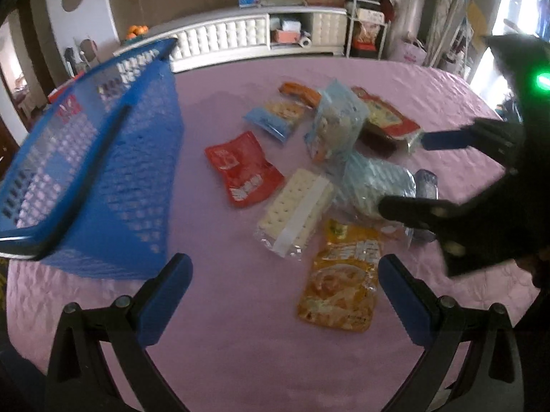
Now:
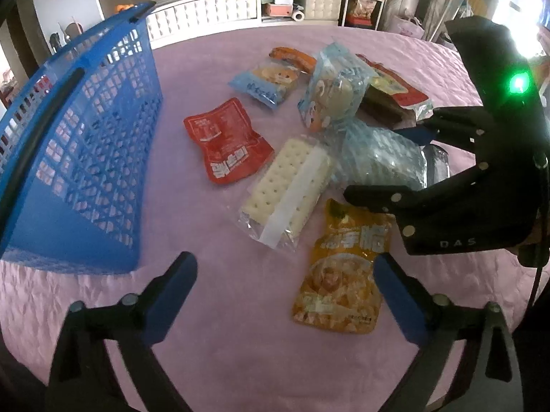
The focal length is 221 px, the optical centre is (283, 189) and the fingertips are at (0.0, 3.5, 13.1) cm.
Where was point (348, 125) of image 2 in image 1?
[347, 156]
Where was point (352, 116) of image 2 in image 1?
[350, 148]
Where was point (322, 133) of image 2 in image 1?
[325, 164]
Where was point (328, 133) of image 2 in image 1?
[330, 163]
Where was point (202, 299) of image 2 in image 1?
[221, 300]
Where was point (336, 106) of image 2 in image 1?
[336, 140]
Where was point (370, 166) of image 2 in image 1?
[366, 191]
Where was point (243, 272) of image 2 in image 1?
[256, 278]
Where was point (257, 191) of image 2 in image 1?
[270, 210]
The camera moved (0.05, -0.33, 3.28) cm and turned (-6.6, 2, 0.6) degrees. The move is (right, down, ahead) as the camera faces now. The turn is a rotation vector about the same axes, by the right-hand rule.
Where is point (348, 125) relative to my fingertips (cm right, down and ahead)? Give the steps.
In image 1: (347, 156)
Lens distortion: small
Corrected for the turn = (347, 156) rotated by (6.6, -2, -0.6) degrees = (340, 129)
Disparity in x = 340 - 348 = -8 px, too small to triangulate
Depth ~ 17.5 cm
Right of the camera ~ 5.5 cm
Down from the camera ~ -5.5 cm
From the fingertips = (right, down, depth) - fingertips = (5.5, -5.5, 17.5) - (0.0, 3.5, 13.1) = (5.5, -9.0, 4.4) cm
Between the fingers? no
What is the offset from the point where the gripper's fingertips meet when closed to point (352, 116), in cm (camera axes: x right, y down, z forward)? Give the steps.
In image 1: (350, 148)
Lens distortion: small
Corrected for the turn = (350, 148) rotated by (6.6, -2, -0.6) degrees = (343, 121)
Disparity in x = 343 - 352 = -9 px, too small to triangulate
Depth ~ 17.7 cm
Right of the camera ~ 5.9 cm
Down from the camera ~ -6.3 cm
From the fingertips = (right, down, depth) - fingertips = (5.9, -6.3, 17.7) - (0.0, 3.5, 13.1) = (5.9, -9.8, 4.6) cm
Between the fingers? no
